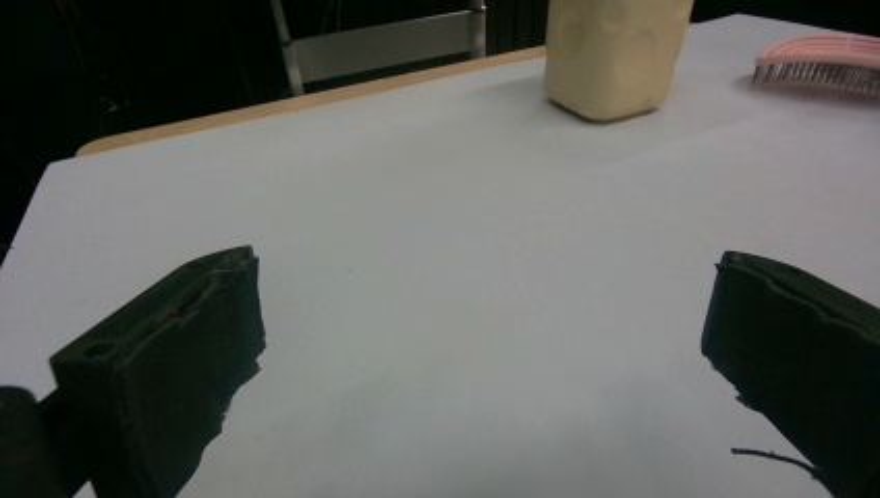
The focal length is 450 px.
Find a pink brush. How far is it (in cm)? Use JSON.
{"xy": [827, 61], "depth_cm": 36.5}
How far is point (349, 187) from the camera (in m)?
0.303
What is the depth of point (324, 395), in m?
0.178
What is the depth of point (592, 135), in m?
0.344
